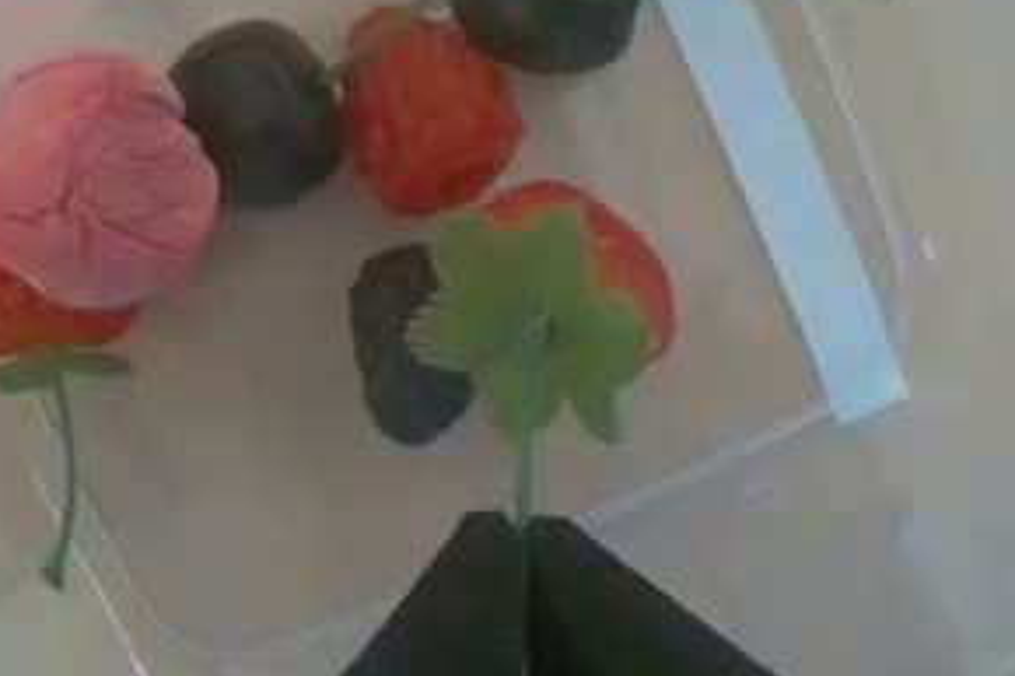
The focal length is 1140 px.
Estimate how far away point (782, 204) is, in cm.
16.4
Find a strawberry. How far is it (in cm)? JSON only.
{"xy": [1, 313], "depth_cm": 14.1}
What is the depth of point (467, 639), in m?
0.081
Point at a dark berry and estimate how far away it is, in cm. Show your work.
Position in the image: (250, 78)
Opposite edges: (224, 26), (301, 195)
Span in pixels = √((301 - 224)² + (195 - 26)²) = 186 px
Physical span ≈ 2.3 cm
Distance from the camera = focal length × physical span / span in pixels = 1140 × 2.3 / 186 = 14.1 cm
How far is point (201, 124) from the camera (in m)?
0.143
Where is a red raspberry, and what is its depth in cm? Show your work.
Position in the image: (428, 110)
Opposite edges: (375, 48), (482, 191)
Span in pixels = √((482 - 375)² + (191 - 48)²) = 179 px
Physical span ≈ 2.2 cm
Distance from the camera = focal length × physical span / span in pixels = 1140 × 2.2 / 179 = 14.0 cm
